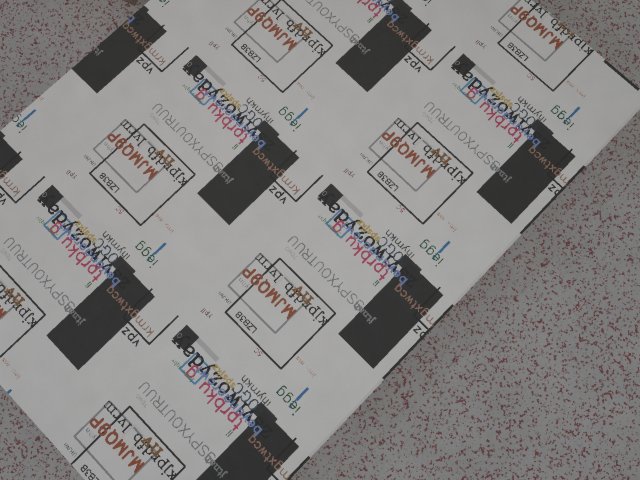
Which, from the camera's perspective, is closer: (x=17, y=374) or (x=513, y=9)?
(x=17, y=374)

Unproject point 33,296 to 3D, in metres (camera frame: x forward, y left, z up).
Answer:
(0.204, 0.096, -0.019)

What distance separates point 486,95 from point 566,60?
3.2cm

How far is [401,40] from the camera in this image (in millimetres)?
221

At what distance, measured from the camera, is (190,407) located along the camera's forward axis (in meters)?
0.197

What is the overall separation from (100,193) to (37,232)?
0.081 ft

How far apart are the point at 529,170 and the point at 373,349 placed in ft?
0.271

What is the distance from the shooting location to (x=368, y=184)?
0.211 metres

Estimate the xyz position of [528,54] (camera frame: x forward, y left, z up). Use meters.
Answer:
(0.220, -0.075, 0.067)

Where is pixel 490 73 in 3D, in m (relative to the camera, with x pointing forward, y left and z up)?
(0.219, -0.061, 0.060)

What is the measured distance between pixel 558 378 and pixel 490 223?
6.0cm

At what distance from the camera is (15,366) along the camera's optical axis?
0.655 ft

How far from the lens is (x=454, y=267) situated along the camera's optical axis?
0.206 metres

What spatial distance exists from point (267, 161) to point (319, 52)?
45 millimetres

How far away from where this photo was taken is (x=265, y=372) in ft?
0.654

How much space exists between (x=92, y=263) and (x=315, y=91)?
9.8 centimetres

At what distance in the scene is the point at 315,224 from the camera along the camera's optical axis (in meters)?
0.209

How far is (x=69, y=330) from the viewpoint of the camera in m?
0.202

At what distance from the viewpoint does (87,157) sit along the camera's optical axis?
0.699 ft
